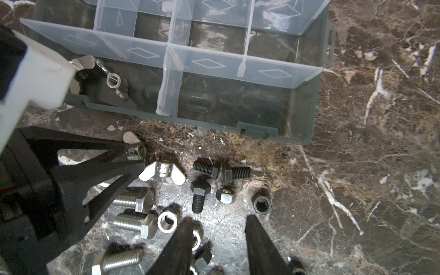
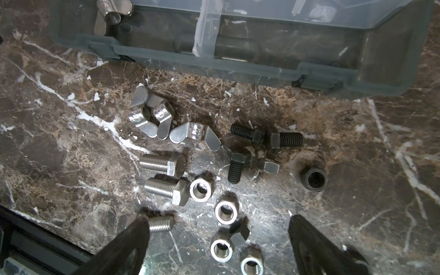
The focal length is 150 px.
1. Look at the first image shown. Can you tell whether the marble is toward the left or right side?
Right.
